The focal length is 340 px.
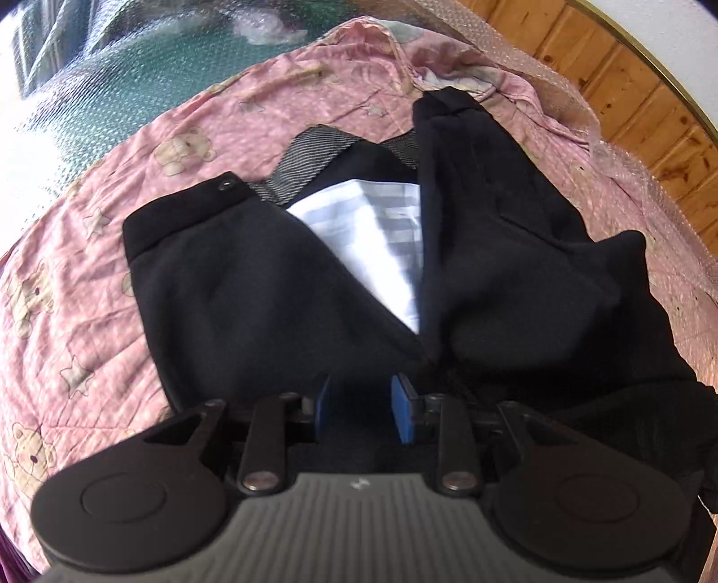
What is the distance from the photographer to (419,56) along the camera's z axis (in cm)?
32.8

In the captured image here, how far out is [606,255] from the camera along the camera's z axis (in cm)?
21.2

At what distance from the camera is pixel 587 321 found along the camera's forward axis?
0.192 meters

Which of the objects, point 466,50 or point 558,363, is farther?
point 466,50

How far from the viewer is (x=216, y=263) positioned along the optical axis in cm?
18.8

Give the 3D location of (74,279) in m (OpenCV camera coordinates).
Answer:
(-0.208, -0.019, 0.176)

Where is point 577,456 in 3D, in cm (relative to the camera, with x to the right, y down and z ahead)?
(4.9, 3.4, 5.9)

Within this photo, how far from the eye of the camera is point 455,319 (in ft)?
0.631

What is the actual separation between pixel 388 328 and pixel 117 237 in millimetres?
207

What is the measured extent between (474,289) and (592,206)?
0.308m

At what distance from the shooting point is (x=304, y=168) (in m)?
0.232

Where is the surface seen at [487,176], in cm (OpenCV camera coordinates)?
(10.4, -10.8, 25.1)

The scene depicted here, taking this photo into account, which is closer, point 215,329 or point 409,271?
point 215,329

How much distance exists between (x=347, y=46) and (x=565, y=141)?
1.149ft

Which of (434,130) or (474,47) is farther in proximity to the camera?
(474,47)

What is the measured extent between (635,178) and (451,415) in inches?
21.40

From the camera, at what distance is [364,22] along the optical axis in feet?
1.061

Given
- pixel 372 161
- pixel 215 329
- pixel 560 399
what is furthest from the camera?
pixel 372 161

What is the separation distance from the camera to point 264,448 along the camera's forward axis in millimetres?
69

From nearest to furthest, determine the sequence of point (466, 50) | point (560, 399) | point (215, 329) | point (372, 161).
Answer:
point (215, 329) → point (560, 399) → point (372, 161) → point (466, 50)

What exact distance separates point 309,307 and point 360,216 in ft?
0.225

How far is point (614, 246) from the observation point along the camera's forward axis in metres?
0.219

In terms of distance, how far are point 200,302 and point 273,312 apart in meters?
0.045
